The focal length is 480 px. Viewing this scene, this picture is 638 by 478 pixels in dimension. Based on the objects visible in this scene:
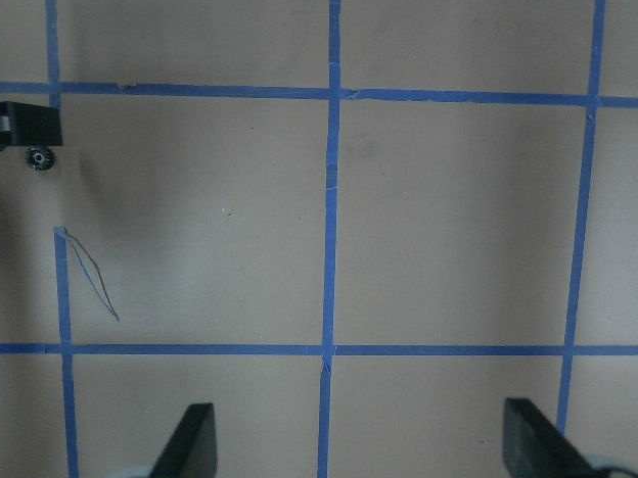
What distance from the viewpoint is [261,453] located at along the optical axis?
1.554 ft

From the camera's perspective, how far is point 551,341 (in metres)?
0.469

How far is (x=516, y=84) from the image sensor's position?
43.2 centimetres

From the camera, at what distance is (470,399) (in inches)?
18.66

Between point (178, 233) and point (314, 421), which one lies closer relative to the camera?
point (178, 233)

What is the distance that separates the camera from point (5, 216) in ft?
1.416

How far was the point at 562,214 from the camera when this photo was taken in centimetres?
45.1

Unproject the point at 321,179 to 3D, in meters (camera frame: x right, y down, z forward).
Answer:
(0.002, -0.055, 0.438)

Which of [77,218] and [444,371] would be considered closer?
[77,218]

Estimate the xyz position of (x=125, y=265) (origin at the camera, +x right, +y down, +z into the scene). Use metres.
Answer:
(-0.180, 0.024, 0.442)

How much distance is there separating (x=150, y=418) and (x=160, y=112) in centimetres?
29.1

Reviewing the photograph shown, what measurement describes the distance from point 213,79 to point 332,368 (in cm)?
29.2

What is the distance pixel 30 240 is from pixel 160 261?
11.9cm

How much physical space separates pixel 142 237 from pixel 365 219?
0.678 ft

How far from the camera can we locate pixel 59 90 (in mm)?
418

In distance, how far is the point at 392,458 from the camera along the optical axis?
48.0cm

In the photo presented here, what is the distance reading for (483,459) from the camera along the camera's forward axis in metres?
0.484

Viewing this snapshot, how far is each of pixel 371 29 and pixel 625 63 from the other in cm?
23.6

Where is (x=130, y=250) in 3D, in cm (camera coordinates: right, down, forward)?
(-17.4, 1.1, 44.0)

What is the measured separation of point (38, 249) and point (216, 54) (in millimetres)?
241
